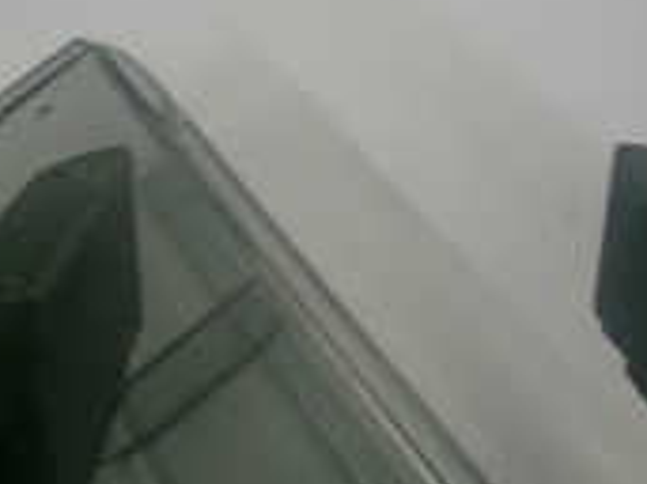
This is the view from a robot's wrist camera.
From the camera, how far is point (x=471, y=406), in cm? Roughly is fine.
17 cm

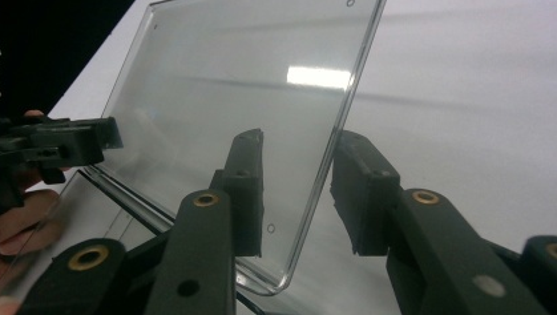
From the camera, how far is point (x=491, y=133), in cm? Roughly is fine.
12 cm

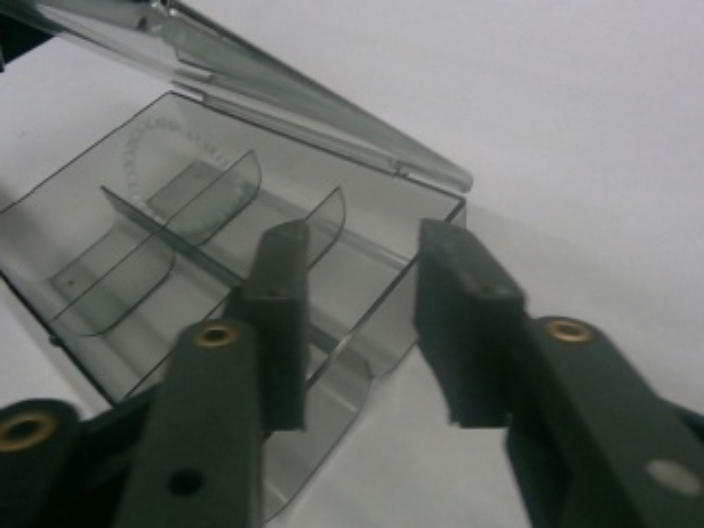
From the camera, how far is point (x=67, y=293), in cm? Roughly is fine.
23 cm

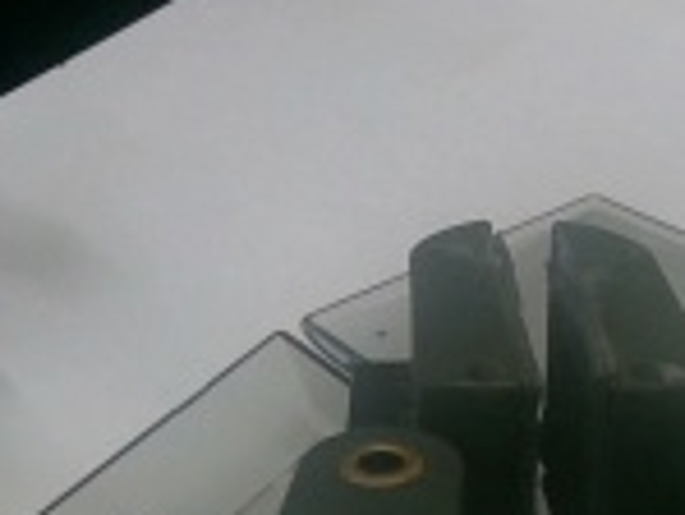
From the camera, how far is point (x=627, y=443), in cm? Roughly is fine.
8 cm

